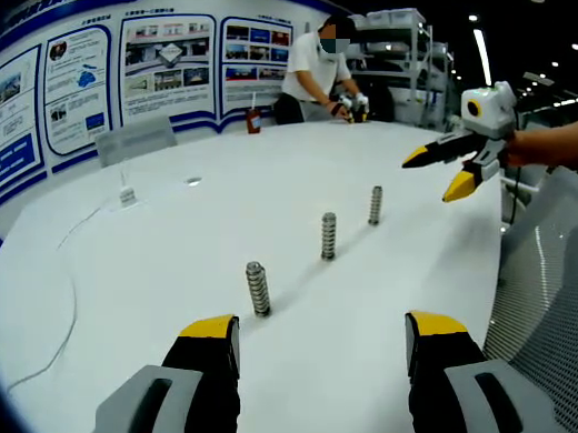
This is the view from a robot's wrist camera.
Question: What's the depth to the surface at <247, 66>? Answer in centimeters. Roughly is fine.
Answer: around 209 centimeters

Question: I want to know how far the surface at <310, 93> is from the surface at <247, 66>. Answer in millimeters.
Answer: around 1300 millimeters

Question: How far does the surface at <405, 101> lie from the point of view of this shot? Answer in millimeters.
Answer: around 1978 millimeters

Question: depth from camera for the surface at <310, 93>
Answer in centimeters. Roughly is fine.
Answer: around 129 centimeters

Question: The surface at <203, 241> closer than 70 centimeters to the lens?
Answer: yes

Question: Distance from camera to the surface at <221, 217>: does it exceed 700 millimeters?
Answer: no

